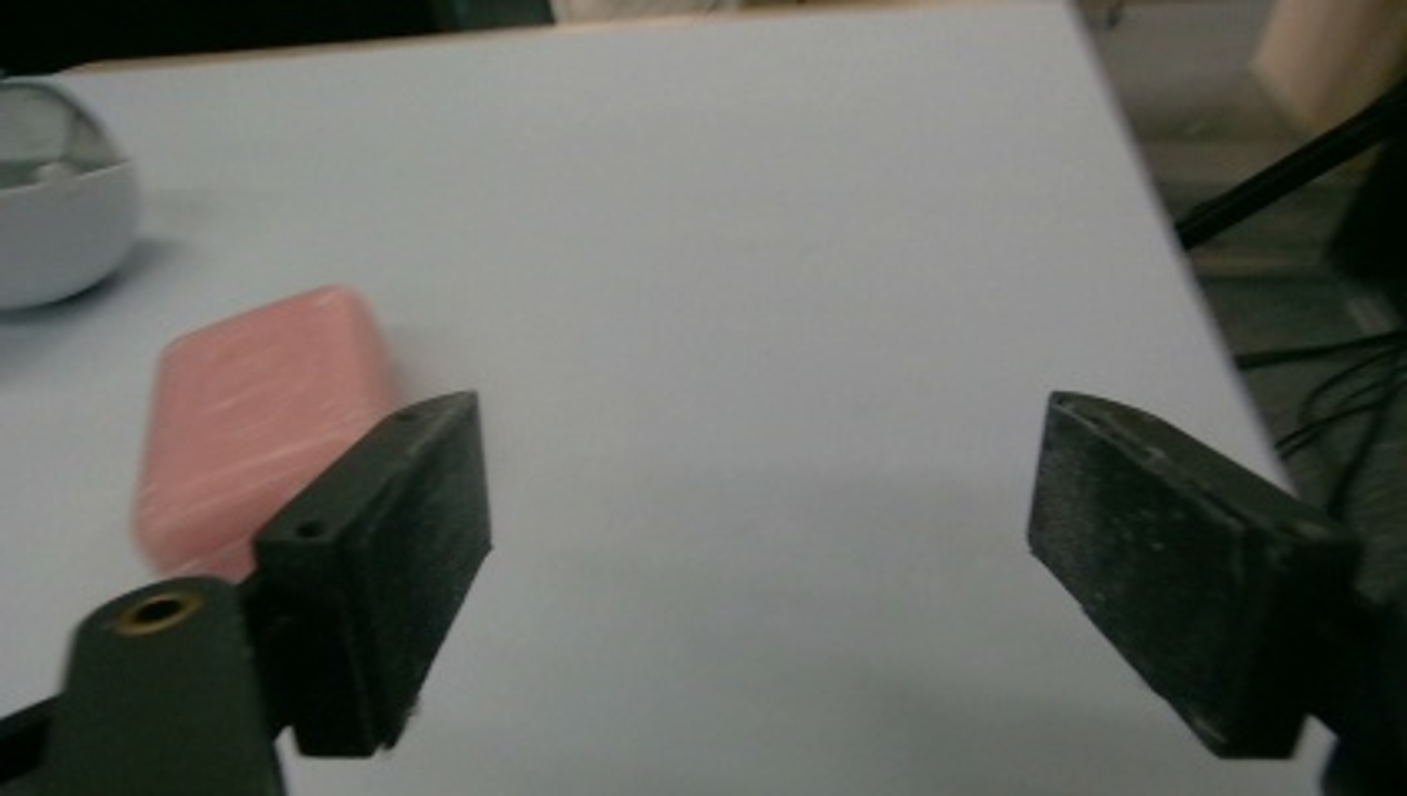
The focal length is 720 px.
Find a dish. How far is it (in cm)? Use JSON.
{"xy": [58, 207], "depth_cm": 24.9}
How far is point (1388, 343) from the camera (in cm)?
111.5
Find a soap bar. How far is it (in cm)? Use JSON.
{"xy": [257, 426], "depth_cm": 15.5}
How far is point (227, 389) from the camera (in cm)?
16.6
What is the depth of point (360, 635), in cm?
6.6
